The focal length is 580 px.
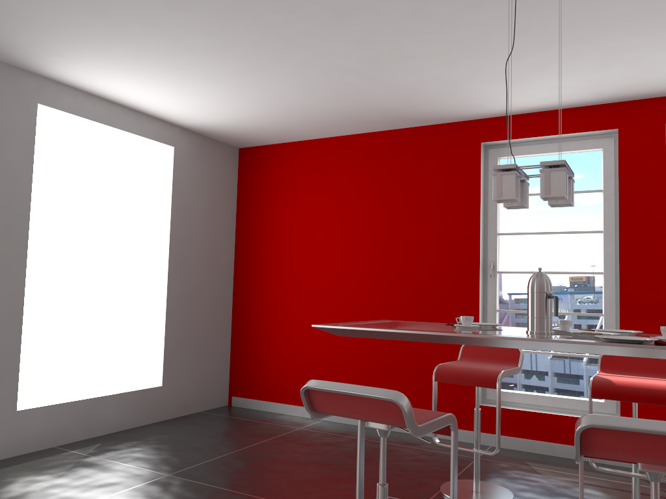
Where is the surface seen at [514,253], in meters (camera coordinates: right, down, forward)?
(1.45, 0.03, 4.62)

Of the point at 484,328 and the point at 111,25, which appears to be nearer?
the point at 484,328

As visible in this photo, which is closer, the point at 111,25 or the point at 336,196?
the point at 111,25

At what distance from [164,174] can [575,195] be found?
346 centimetres

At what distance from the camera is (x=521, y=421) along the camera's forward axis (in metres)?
4.37

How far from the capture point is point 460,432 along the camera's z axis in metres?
4.57

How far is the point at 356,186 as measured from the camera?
17.1 ft

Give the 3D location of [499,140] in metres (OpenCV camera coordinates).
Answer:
(1.33, -0.87, 4.62)

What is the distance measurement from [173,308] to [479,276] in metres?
2.65

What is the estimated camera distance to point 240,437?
4494 millimetres

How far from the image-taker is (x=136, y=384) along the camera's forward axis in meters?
4.99

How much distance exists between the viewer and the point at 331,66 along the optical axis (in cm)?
371

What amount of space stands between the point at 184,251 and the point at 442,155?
244 cm

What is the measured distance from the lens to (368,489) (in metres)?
3.39

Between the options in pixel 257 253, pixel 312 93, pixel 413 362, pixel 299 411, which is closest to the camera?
pixel 312 93

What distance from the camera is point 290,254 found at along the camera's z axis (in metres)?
5.52

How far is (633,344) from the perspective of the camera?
2032 millimetres

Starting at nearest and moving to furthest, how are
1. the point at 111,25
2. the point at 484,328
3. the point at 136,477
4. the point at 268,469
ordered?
the point at 484,328
the point at 111,25
the point at 136,477
the point at 268,469

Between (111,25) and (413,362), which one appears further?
(413,362)

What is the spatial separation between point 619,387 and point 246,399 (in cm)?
362

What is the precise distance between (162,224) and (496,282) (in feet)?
9.58

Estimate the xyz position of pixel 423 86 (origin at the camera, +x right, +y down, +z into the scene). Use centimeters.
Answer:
(63, -114, 401)

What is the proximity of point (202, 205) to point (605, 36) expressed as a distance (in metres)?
3.63
